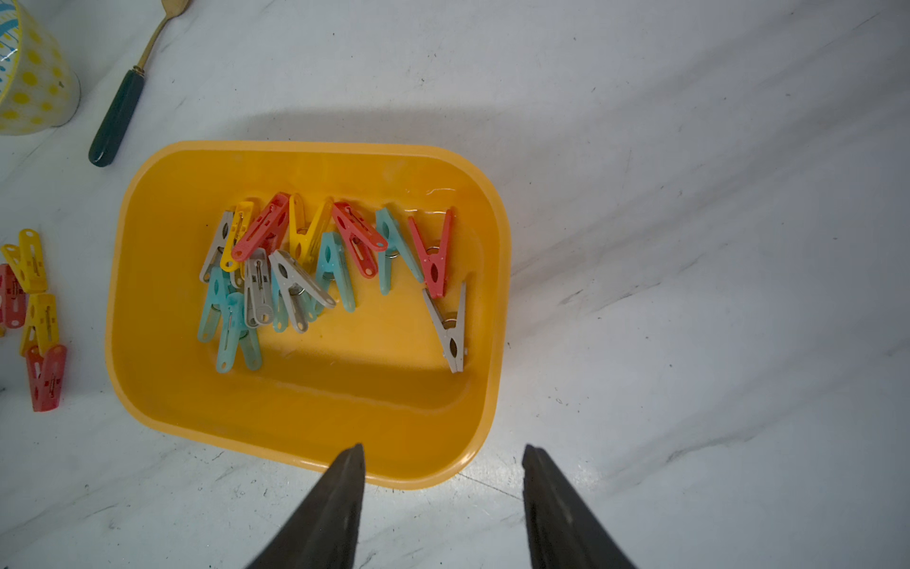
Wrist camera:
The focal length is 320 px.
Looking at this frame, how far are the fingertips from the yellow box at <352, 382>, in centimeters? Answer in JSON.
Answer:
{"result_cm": 15.7}
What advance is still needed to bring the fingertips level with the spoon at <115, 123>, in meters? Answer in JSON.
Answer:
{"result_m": 0.241}
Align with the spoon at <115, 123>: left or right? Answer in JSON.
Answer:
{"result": "left"}
